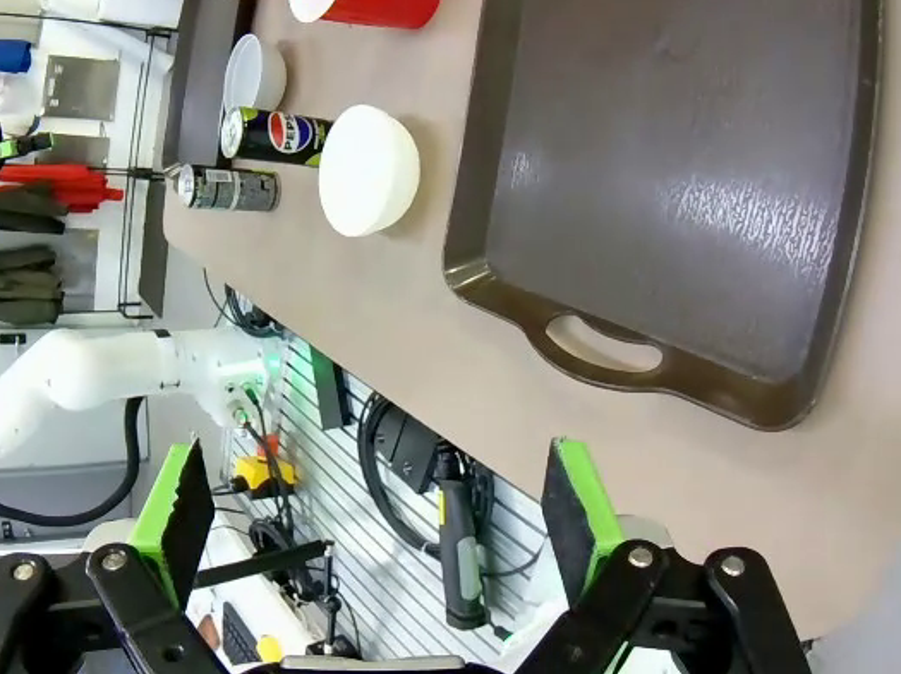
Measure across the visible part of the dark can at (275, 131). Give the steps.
Real span ≈ 4.7 cm
Opposite edges: (272, 160), (278, 112)
Span in pixels = √((278 - 272)² + (160 - 112)²) = 48 px
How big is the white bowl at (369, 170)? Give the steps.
Real span ≈ 10.6 cm
Opposite edges: (369, 107), (369, 234)
Span in pixels = 234 - 107 = 127 px
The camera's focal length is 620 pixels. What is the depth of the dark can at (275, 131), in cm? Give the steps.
Depth = focal length × real span / span in pixels = 620 × 4.7 / 48 = 60.7 cm
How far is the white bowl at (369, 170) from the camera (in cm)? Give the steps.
Depth = focal length × real span / span in pixels = 620 × 10.6 / 127 = 51.7 cm
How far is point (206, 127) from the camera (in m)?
0.947
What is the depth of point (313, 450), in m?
0.957
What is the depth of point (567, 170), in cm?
39.6
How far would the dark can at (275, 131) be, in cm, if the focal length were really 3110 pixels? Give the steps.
Depth = focal length × real span / span in pixels = 3110 × 4.7 / 48 = 304.5 cm
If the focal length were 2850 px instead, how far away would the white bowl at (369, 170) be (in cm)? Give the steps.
Depth = focal length × real span / span in pixels = 2850 × 10.6 / 127 = 237.9 cm
